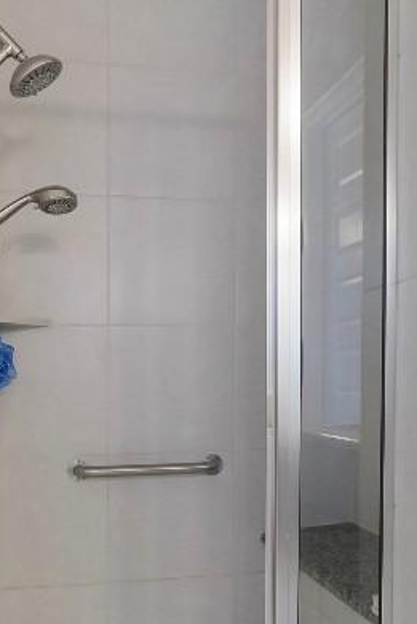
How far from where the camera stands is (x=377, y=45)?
1459mm

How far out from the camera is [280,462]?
1329mm

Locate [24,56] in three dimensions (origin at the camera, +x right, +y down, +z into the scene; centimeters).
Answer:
(-45, -61, 183)

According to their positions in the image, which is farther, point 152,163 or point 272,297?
point 152,163

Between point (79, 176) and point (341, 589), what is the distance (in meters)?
1.35

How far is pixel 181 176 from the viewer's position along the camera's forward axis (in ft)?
7.20

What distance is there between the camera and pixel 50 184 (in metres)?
2.09

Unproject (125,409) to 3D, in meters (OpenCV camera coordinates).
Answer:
(-0.25, 0.29, 2.11)

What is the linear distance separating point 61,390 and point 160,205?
62cm

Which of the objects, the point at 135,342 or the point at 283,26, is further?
the point at 135,342

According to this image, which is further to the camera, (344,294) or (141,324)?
(141,324)

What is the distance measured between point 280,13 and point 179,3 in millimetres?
931

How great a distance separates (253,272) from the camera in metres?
2.21

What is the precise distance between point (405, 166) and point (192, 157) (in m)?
0.92

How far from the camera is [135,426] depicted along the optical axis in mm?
2116

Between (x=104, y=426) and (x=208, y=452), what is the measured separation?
1.07 ft

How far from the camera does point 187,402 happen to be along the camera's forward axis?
216 centimetres

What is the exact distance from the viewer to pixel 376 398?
54.8 inches

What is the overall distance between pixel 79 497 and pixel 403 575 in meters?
1.06

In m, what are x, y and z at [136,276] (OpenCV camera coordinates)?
(-0.21, -0.10, 2.15)

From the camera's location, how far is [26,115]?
210cm
